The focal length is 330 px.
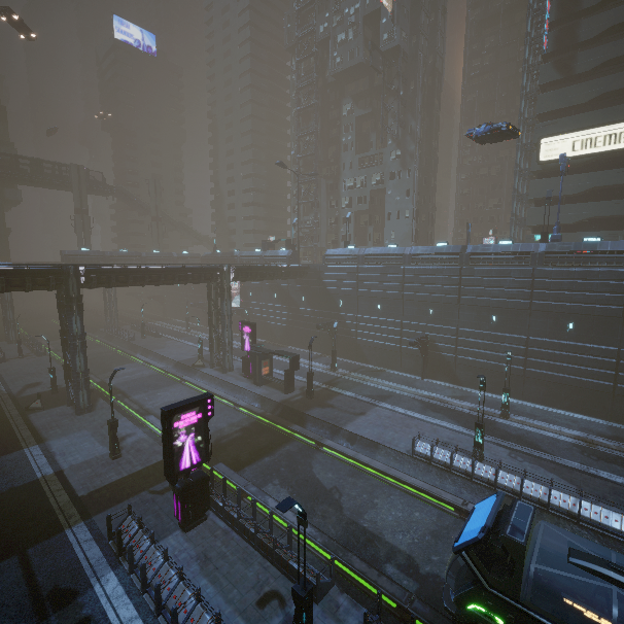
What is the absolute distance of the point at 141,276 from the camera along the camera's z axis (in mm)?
28945

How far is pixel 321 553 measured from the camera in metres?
15.2

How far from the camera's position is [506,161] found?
196ft

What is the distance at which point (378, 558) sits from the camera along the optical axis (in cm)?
1519

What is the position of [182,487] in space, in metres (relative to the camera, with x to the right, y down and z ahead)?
(-5.79, 7.87, 15.02)

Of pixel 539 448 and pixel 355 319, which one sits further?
pixel 355 319

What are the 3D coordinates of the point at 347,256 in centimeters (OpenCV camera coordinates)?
(445, -690, 4097)

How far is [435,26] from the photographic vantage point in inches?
1944

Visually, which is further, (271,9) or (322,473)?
(271,9)

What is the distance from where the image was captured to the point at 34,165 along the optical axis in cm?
6270

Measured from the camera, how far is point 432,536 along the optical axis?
53.6 feet

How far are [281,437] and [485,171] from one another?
207ft

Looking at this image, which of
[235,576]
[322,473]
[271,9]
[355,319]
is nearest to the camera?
[235,576]

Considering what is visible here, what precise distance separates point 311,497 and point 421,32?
59.1 m

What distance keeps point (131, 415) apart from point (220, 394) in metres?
7.62

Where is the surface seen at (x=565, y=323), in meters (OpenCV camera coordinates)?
(21.02, 0.97, 26.90)

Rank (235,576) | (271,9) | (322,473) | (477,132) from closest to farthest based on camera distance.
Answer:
1. (235,576)
2. (322,473)
3. (477,132)
4. (271,9)

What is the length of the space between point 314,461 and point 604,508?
50.8ft

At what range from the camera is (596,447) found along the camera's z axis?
22.1 m

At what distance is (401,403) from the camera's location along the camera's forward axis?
29.2 m

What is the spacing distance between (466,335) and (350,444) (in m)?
16.5

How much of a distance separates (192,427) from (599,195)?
44.0m
